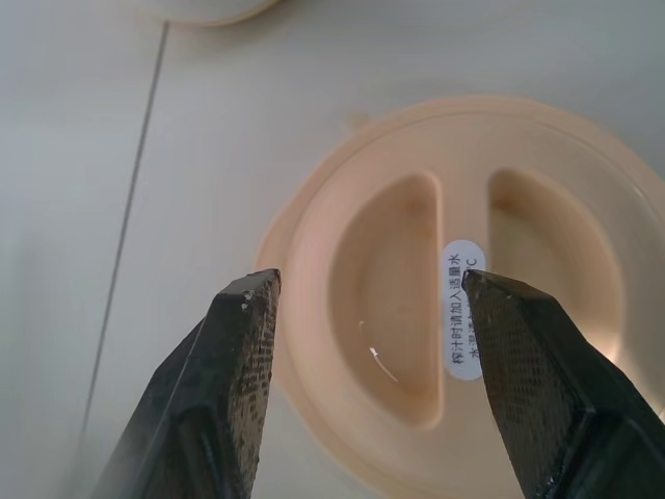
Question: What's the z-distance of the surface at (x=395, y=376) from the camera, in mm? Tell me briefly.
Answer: Depth: 136 mm.

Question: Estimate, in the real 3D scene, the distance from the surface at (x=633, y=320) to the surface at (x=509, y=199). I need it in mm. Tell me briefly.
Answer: Roughly 49 mm.

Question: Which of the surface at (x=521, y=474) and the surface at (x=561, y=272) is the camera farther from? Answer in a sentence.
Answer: The surface at (x=561, y=272) is deeper.

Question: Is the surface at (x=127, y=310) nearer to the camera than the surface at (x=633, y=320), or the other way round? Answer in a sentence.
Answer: The closer one is the surface at (x=633, y=320).

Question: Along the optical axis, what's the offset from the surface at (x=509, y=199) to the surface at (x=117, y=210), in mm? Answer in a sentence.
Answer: Depth difference is 65 mm.

